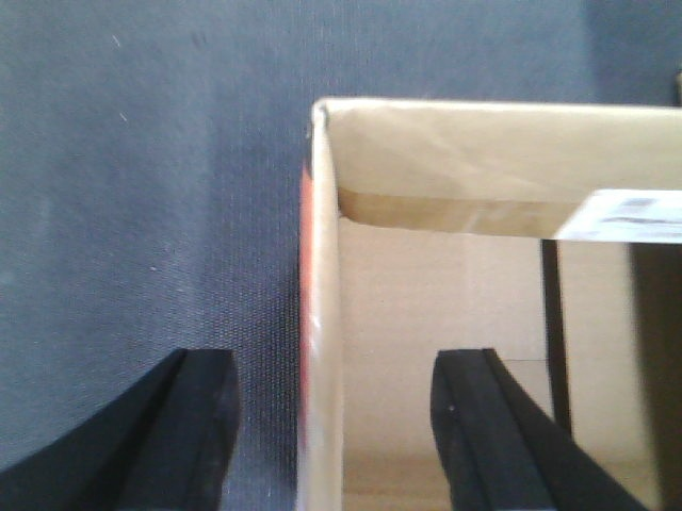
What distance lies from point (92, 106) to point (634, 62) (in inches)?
11.67

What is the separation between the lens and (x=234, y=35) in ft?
0.942

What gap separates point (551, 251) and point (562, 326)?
3.8 cm

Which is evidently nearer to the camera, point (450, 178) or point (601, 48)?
point (450, 178)

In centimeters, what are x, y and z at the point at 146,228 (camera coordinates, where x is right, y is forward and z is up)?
(-9.7, 28.2, 0.2)

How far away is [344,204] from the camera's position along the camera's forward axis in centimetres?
22.9

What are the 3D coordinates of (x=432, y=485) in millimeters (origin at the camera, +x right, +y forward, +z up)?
(47, 240, -115)

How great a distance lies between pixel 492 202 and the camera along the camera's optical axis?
8.32 inches

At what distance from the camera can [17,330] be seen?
0.268m

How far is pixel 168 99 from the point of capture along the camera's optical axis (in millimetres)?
286

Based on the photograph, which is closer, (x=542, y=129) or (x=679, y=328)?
(x=542, y=129)

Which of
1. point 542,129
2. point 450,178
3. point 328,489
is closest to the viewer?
point 328,489

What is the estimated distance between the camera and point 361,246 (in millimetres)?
258

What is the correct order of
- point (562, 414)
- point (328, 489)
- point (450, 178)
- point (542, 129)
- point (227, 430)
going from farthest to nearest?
point (562, 414), point (450, 178), point (542, 129), point (328, 489), point (227, 430)

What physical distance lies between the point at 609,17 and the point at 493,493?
1.006ft

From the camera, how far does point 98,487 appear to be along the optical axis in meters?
0.066

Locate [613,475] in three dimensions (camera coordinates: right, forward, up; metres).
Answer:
(0.130, 0.242, -0.111)

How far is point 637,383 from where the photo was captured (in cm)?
26.6

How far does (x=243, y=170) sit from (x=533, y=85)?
16.3 centimetres

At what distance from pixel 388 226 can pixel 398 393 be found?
0.265ft

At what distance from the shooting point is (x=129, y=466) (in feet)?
0.238

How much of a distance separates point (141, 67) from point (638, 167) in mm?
244

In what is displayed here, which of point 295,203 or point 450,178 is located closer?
point 450,178
